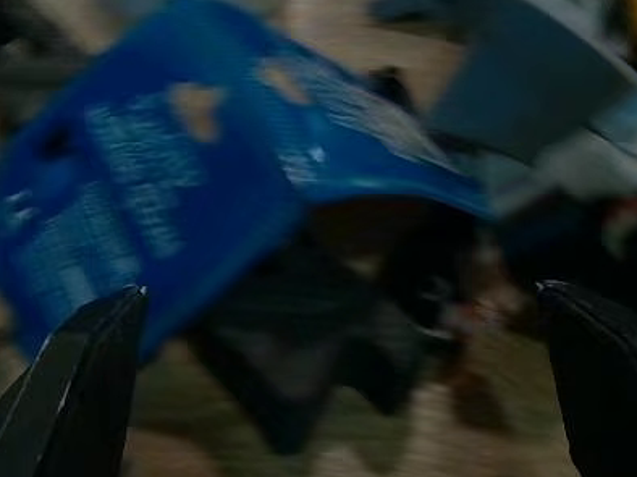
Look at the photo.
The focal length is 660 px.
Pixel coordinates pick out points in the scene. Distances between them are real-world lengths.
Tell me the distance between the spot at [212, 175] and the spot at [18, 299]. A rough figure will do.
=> 0.05 m
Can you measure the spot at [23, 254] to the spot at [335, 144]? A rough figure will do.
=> 0.07 m
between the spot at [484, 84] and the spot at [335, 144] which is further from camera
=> the spot at [484, 84]
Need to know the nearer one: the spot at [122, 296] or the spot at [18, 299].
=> the spot at [122, 296]
